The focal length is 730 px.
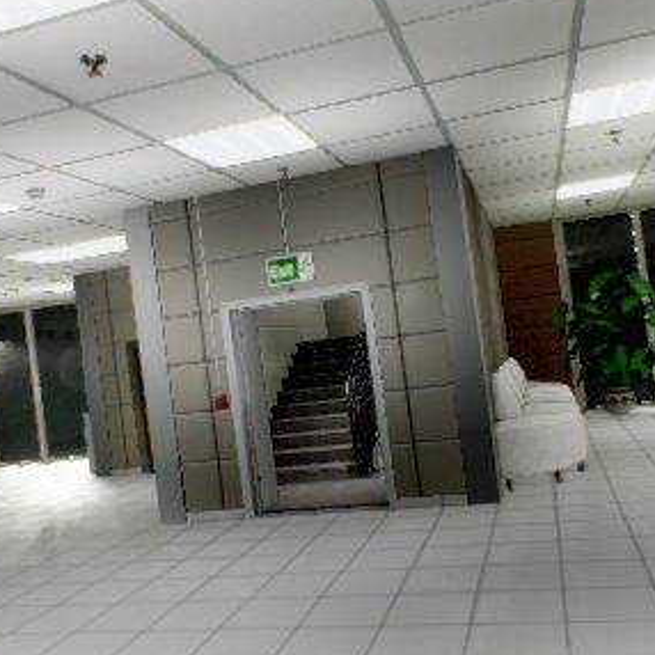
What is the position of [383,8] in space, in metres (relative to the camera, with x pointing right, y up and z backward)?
(0.29, 1.66, -3.83)

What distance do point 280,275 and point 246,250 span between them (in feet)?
1.49

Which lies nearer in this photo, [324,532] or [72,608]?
[72,608]

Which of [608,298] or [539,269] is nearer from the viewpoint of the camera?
[608,298]

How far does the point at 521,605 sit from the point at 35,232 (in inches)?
259

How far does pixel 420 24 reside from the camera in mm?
4049

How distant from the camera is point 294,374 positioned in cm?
1119

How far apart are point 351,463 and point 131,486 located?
139 inches

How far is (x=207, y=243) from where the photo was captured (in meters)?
7.43

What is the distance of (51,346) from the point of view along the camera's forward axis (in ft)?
50.5

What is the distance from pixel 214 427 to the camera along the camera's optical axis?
7.43m

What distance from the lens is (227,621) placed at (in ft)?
14.7

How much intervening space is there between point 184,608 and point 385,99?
12.3ft

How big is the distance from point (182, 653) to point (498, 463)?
3701 mm

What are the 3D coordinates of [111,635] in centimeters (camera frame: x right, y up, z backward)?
(-133, -190, -451)

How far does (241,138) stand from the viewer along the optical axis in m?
5.72

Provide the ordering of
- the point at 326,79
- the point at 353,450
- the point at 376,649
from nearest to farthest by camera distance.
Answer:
the point at 376,649, the point at 326,79, the point at 353,450

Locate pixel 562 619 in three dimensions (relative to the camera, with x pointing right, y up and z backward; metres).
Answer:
(1.25, -1.55, -3.86)

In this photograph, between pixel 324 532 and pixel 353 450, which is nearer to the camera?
pixel 324 532

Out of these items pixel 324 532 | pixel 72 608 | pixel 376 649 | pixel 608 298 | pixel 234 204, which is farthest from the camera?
pixel 608 298

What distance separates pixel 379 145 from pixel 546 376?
730 centimetres

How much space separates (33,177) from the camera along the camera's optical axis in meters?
6.06

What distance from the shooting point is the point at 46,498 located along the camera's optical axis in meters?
10.4
